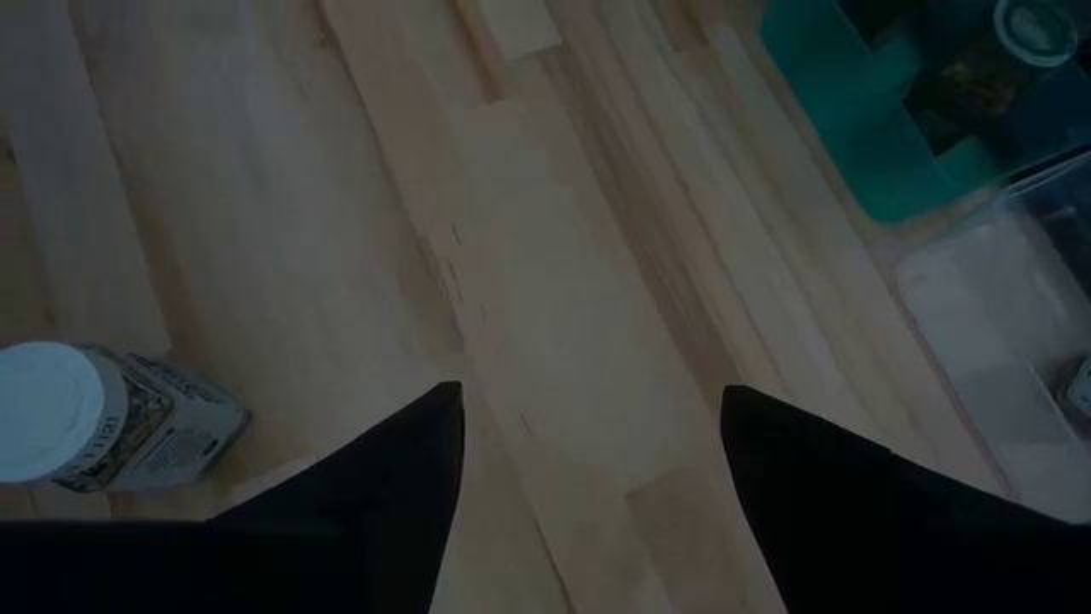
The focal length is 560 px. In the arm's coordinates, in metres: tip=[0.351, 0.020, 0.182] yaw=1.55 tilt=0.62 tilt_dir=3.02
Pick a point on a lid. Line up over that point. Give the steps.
Lid: pixel (58, 389)
Where the gripper would land: (541, 437)
Error right in the image ~ -0.162 m
Error up in the image ~ 0.010 m
Image right, in the arm's axes = (cos(yaw), sin(yaw)) = (cos(1.55), sin(1.55)) = (0.021, 1.000)
Image up, in the arm's axes = (-sin(yaw), cos(yaw)) = (-1.000, 0.021)
Move = error right * image right + error up * image up = -0.162 * (0.021, 1.000) + 0.010 * (-1.000, 0.021) = (-0.013, -0.162) m
Goal = tip + move = (0.351, 0.020) + (-0.013, -0.162) = (0.338, -0.142) m
Distance to move = sqrt((-0.013)**2 + (-0.162)**2) = 0.163 m
Lined up before the move (within 0.02 m)? 0.163 >= 0.02, so no
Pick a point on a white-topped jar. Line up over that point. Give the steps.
White-topped jar: pixel (115, 423)
Where the gripper would land: (541, 437)
Error right in the image ~ -0.150 m
Error up in the image ~ -0.001 m
Image right, in the arm's axes = (cos(yaw), sin(yaw)) = (cos(1.55), sin(1.55)) = (0.021, 1.000)
Image up, in the arm's axes = (-sin(yaw), cos(yaw)) = (-1.000, 0.021)
Move = error right * image right + error up * image up = -0.150 * (0.021, 1.000) + (-0.001) * (-1.000, 0.021) = (-0.002, -0.150) m
Goal = tip + move = (0.351, 0.020) + (-0.002, -0.150) = (0.349, -0.130) m
Distance to move = sqrt((-0.002)**2 + (-0.150)**2) = 0.150 m
Lined up before the move (within 0.02 m)? 0.150 >= 0.02, so no
